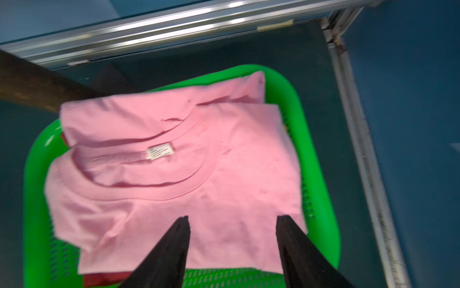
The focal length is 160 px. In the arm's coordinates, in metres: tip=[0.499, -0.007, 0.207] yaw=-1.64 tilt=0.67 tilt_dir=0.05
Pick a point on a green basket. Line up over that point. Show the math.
Green basket: at (50, 255)
Spot straight below the gripper: (237, 201)
Gap right in the picture ≈ -0.251 m
Gap up in the picture ≈ -0.072 m
Picture right, in the arm's axes = (cos(yaw), sin(yaw)) = (cos(-1.64), sin(-1.64)) = (-0.069, -0.998)
Picture up, in the arm's axes = (-sin(yaw), cos(yaw)) = (0.998, -0.069)
Move = gap right * picture right + gap up * picture up = -0.251 * (-0.069, -0.998) + (-0.072) * (0.998, -0.069) = (-0.055, 0.255) m
Target = tip + move = (0.499, -0.007) + (-0.055, 0.255) = (0.444, 0.248) m
Distance to move = sqrt((-0.055)^2 + 0.255^2) = 0.261 m
Lined up to begin with (within 0.02 m)? 0.261 >= 0.02, so no
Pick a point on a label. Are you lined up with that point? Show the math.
Label: at (162, 150)
Spot straight below the gripper: (237, 201)
Gap right in the picture ≈ -0.098 m
Gap up in the picture ≈ 0.058 m
Picture right, in the arm's axes = (cos(yaw), sin(yaw)) = (cos(-1.64), sin(-1.64)) = (-0.069, -0.998)
Picture up, in the arm's axes = (-sin(yaw), cos(yaw)) = (0.998, -0.069)
Move = gap right * picture right + gap up * picture up = -0.098 * (-0.069, -0.998) + 0.058 * (0.998, -0.069) = (0.065, 0.094) m
Target = tip + move = (0.499, -0.007) + (0.065, 0.094) = (0.564, 0.087) m
Distance to move = sqrt(0.065^2 + 0.094^2) = 0.114 m
Lined up (within 0.02 m)? 0.114 >= 0.02, so no
